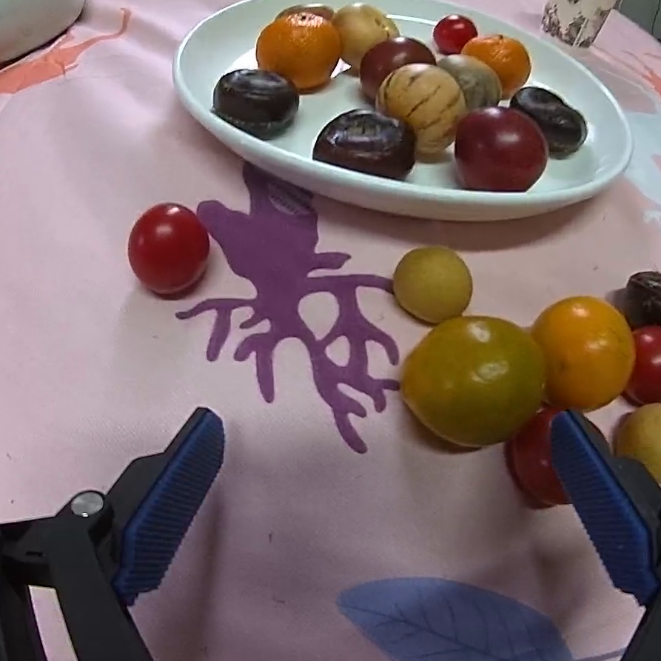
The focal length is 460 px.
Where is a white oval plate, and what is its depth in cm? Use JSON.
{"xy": [218, 46], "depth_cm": 22.5}
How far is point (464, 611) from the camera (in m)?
0.10
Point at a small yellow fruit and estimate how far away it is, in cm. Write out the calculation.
Location: (431, 280)
Endpoints: (395, 297), (469, 269)
Size in the image = √((469 − 395)² + (297 − 269)²) = 79 px
Physical size ≈ 2.6 cm
Distance = focal length × physical size / size in the image = 460 × 2.6 / 79 = 15.1 cm
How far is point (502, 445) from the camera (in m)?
0.14
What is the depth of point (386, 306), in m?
0.16
